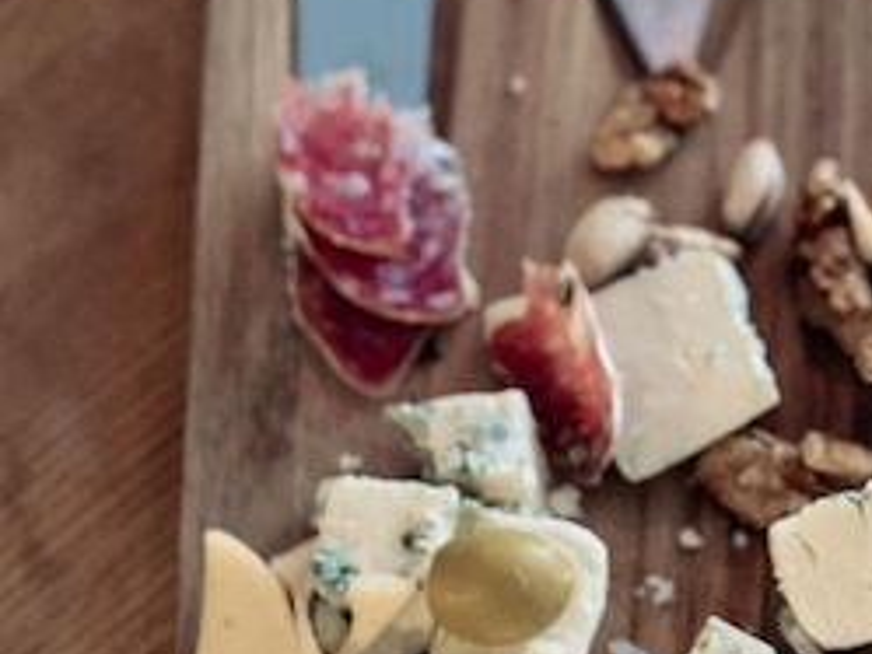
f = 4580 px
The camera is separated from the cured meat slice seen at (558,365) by 85.0 cm.
